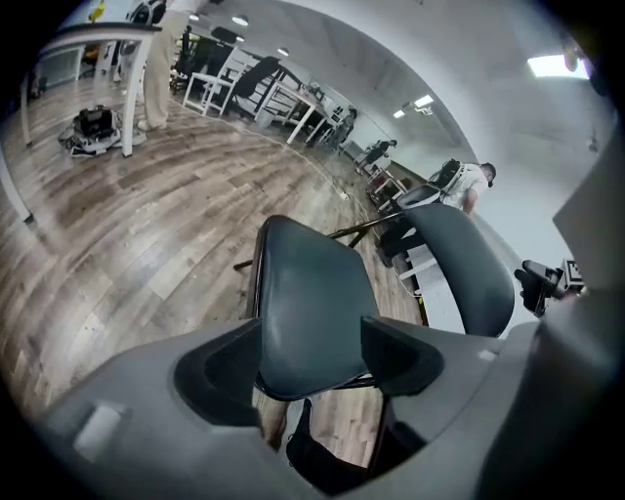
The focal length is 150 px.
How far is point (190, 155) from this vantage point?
77.7cm

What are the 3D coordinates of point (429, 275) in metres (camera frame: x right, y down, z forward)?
(1.883, 0.461, 1.965)

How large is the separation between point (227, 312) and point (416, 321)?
2.11 m

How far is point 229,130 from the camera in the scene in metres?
1.28

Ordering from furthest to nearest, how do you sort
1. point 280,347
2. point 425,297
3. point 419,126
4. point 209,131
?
point 419,126 > point 425,297 > point 209,131 > point 280,347

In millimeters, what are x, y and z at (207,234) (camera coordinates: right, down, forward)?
(-498, -59, 620)

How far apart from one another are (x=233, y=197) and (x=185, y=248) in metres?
0.46

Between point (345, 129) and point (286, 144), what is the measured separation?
3587mm

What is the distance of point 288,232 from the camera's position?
1.142ft

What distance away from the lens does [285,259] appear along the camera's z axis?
30.0 cm

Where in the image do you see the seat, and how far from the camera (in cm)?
(311, 292), 29.2 cm

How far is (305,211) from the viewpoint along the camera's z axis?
49.73 inches

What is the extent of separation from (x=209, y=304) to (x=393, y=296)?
166.3 cm

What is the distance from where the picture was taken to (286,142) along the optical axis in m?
2.11

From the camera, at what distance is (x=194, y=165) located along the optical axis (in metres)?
0.76

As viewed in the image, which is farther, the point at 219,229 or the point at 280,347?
the point at 219,229

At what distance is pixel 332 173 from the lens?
2638 millimetres

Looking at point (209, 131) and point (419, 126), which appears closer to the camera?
point (209, 131)
